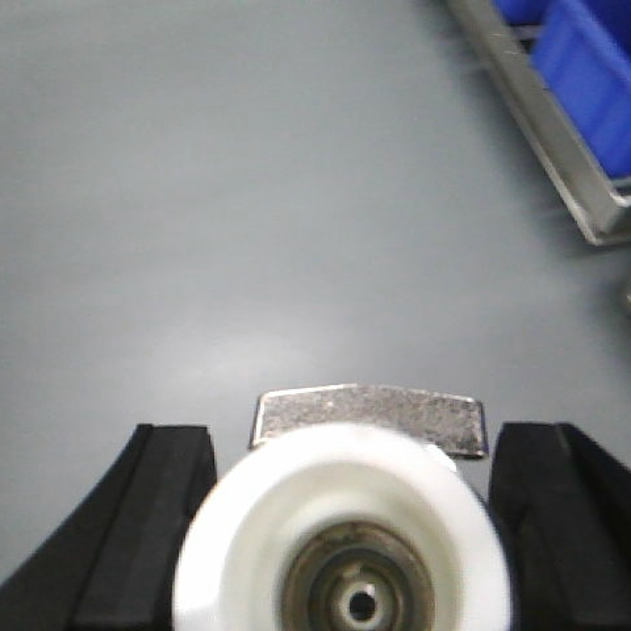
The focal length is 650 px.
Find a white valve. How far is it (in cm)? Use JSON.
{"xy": [339, 526], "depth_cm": 11.2}
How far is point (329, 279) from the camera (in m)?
1.40
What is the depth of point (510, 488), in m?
0.10
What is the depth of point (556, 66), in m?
1.17
